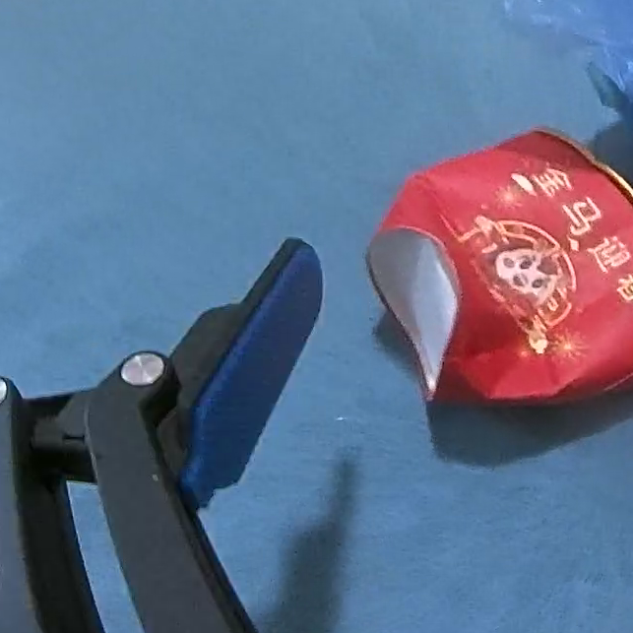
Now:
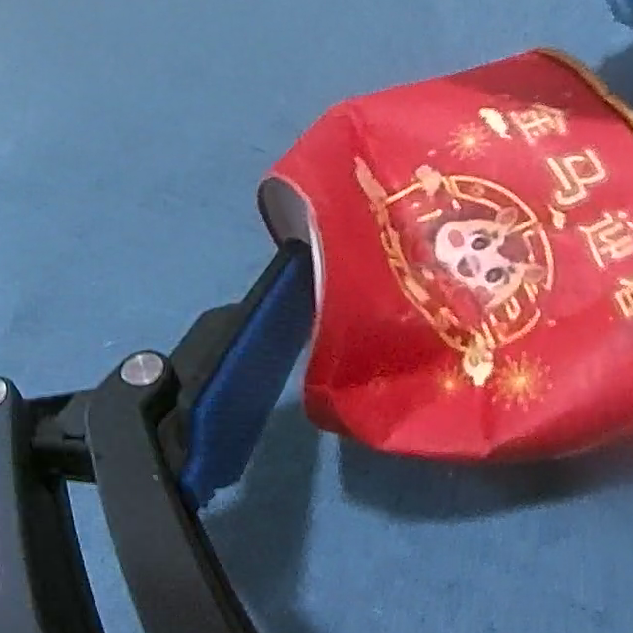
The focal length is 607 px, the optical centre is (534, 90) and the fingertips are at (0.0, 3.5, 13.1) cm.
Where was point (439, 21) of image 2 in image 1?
[471, 104]
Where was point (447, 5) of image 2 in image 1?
[481, 92]
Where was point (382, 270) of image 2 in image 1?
[478, 283]
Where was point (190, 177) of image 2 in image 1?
[257, 223]
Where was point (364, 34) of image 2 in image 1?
[413, 115]
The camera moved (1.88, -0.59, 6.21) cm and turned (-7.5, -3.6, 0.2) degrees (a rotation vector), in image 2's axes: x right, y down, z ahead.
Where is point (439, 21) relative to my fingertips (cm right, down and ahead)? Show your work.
Match in image 1: (471, 104)
Lens distortion: small
Without the rotation = (471, 104) rotated by (7.5, 3.6, -0.2) degrees = (509, 25)
Parallax in x = 509 - 439 = 70 px
Pixels from centre = 509 - 534 = -25 px
Depth = (focal length * move right - pixels from centre * move ahead) / parallax = (607 * 1.88 - (-25) * 6.21) / 70 = (1141.16 - (-155.25)) / 70 = 1296.41 / 70 = 18.5 cm
Right of the camera = (x - centre x) * depth / focal length = (439 - 534) * 18.5 / 607 = -2.9 cm
Down from the camera = (y - centre y) * depth / focal length = (21 - 90) * 18.5 / 607 = -2.1 cm
From the fingertips = (right, down, depth) - fingertips = (-2.9, -2.1, 18.5) - (0.0, 3.5, 13.1) = (-2.9, -5.6, 5.4) cm
Between the fingers? no
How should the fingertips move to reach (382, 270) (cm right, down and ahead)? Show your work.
Match in image 1: (478, 283)
Lens distortion: small
Without the rotation = (478, 283) rotated by (7.5, 3.6, -0.2) degrees = (518, 198)
Parallax in x = 518 - 382 = 136 px
Pixels from centre = 518 - 534 = -16 px
Depth = (focal length * move right - pixels from centre * move ahead) / parallax = (607 * 1.88 - (-16) * 6.21) / 136 = (1141.16 - (-99.36)) / 136 = 1240.52 / 136 = 9.1 cm
Right of the camera ~ -2.4 cm
Down from the camera ~ 2.9 cm
From the fingertips = (right, down, depth) - fingertips = (-2.4, 2.9, 9.1) - (0.0, 3.5, 13.1) = (-2.4, -0.6, -4.0) cm
Between the fingers? maybe
